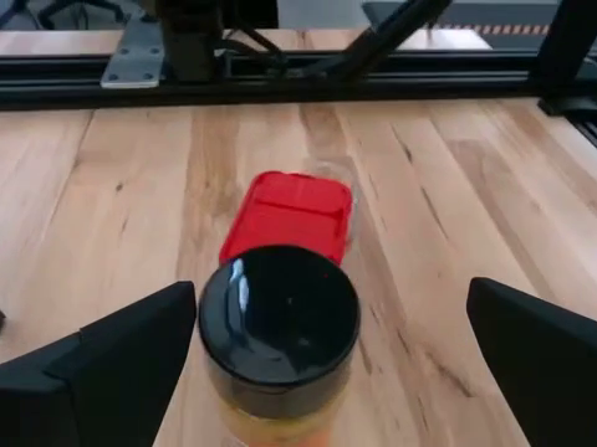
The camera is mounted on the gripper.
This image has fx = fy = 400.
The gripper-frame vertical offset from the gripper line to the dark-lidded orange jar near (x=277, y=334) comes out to 0.5 cm down.
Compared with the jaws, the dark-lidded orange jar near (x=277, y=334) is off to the left.
